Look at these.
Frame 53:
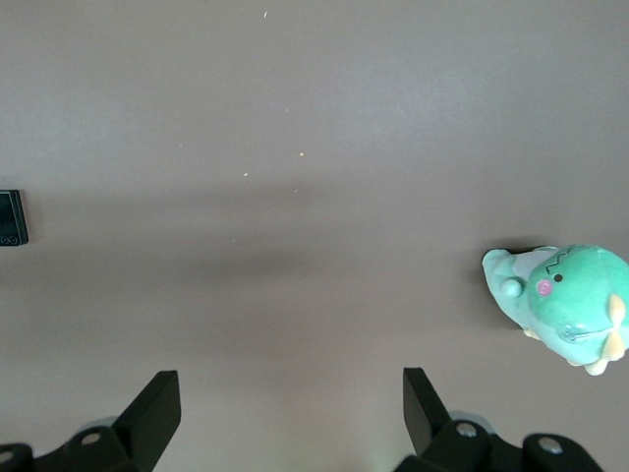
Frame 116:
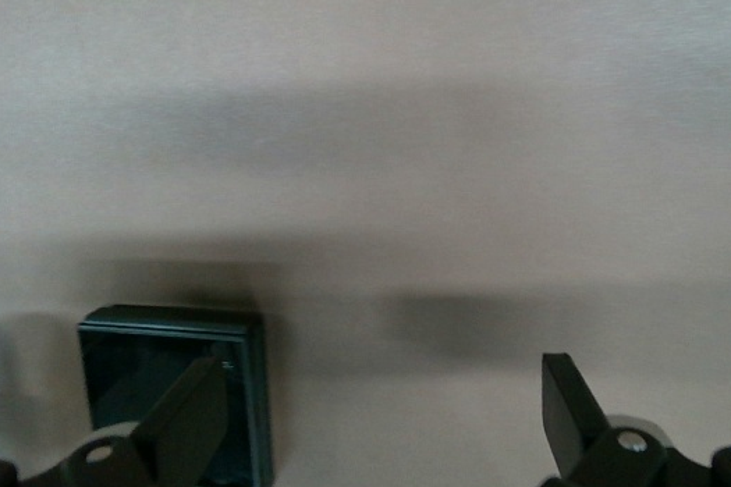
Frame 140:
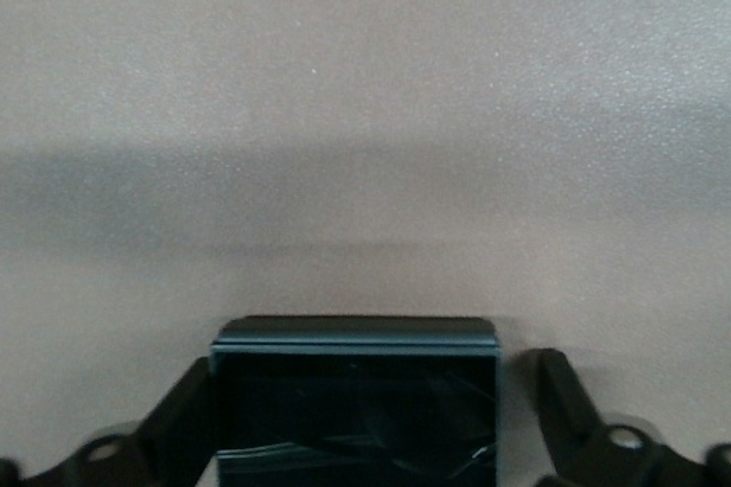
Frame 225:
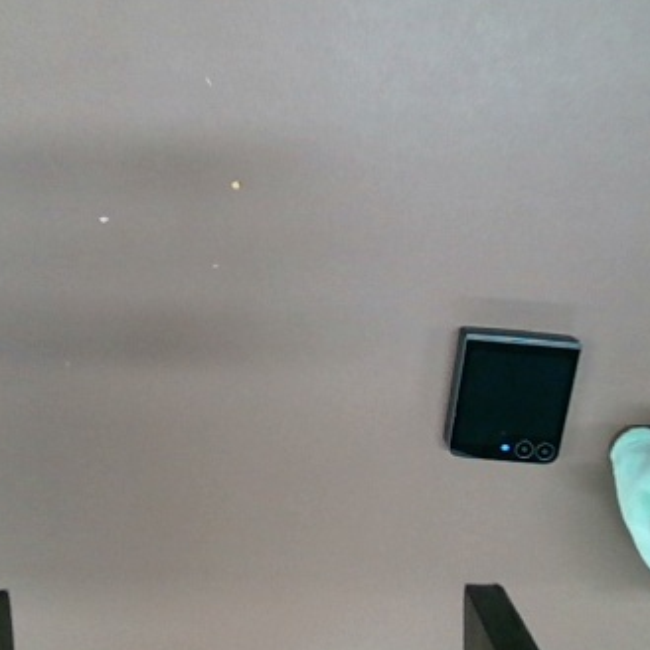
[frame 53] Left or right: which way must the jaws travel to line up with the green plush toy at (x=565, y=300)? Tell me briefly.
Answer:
Right!
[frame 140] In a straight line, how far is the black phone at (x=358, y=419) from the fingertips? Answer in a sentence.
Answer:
Distance is 3.4 centimetres.
